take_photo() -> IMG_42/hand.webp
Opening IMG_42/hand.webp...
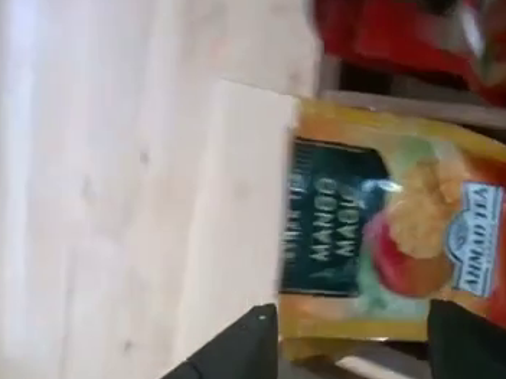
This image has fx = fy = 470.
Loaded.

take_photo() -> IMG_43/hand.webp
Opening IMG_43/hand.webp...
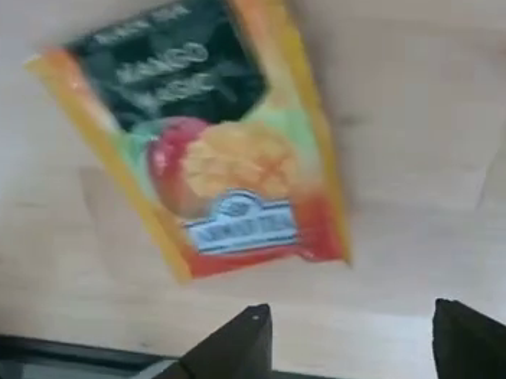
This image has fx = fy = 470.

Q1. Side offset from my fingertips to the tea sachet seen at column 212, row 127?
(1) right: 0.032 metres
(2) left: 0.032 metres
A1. 2

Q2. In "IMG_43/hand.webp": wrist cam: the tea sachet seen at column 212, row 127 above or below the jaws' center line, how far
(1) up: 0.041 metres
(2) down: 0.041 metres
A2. 1

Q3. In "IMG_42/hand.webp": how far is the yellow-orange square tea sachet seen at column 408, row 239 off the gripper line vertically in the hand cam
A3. Up: 0.012 metres.

